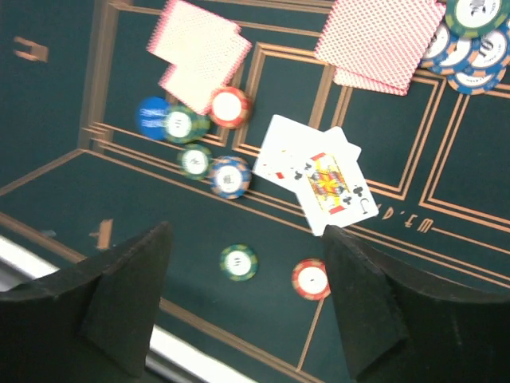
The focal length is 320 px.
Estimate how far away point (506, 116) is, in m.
0.240
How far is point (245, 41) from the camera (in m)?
0.310
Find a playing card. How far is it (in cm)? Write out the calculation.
Position in the image: (333, 195)
Edge pixels: (313, 149), (347, 225)
Size in the image = sqrt((347 - 313)^2 + (225 - 149)^2) = 83 px
True size: about 7.8 cm
Depth = focal length * true size / size in the image = 320 * 7.8 / 83 = 30.1 cm
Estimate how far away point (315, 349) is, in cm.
32.2
